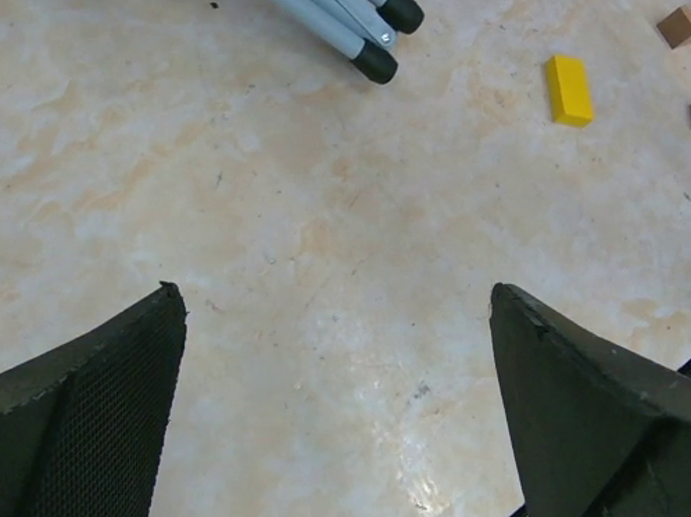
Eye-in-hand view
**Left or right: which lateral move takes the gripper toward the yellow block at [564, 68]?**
Right

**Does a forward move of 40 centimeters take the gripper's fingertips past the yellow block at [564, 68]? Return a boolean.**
True

